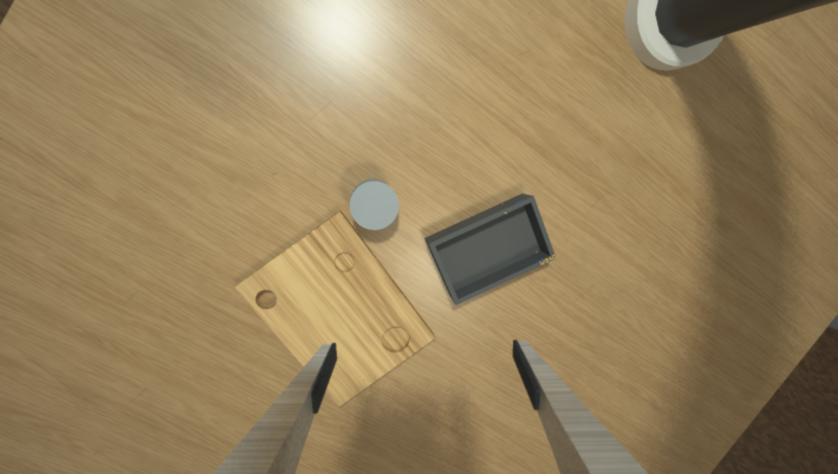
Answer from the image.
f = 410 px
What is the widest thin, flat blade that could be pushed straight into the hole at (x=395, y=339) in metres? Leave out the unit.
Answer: 0.026
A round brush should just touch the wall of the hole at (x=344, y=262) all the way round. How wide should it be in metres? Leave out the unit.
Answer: 0.018
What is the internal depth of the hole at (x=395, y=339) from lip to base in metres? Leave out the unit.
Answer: 0.006
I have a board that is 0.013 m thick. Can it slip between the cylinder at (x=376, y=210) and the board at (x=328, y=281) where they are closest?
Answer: no
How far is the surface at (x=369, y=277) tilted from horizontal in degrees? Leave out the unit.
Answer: 0
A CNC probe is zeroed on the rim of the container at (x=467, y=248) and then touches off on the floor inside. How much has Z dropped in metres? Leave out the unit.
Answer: 0.022
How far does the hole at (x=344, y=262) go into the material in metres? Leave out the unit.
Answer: 0.004
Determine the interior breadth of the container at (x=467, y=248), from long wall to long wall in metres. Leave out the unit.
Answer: 0.054
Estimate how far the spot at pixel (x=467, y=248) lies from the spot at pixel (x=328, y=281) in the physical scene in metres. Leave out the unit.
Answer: 0.131
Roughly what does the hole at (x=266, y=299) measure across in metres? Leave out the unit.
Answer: 0.018
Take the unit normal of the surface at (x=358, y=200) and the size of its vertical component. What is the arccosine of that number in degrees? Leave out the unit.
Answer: 0
